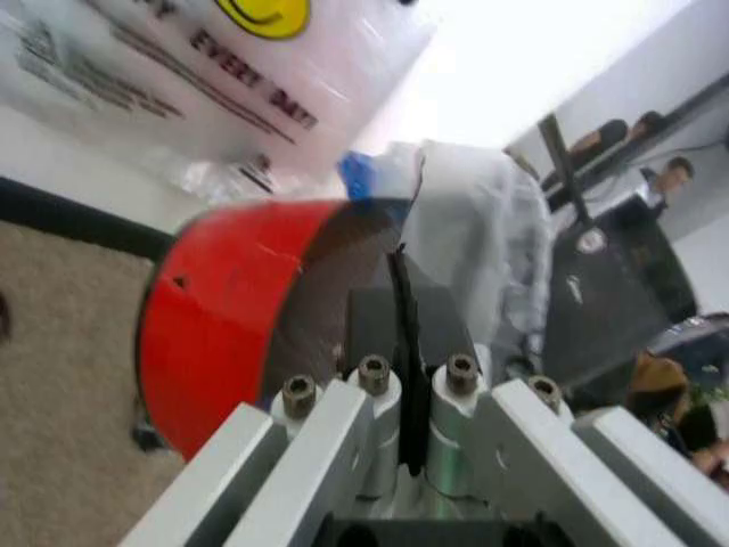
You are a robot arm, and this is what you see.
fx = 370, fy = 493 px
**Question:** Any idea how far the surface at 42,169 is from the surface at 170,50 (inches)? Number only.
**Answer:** 8.2

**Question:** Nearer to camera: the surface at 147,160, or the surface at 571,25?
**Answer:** surface at 147,160

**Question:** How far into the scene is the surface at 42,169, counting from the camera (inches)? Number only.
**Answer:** 15.0

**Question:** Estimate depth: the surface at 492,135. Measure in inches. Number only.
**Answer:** 23.7

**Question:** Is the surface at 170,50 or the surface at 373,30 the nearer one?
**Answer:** surface at 170,50

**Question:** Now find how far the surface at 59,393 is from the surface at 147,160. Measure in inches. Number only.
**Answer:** 9.0

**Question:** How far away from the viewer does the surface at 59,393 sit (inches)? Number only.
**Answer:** 15.6

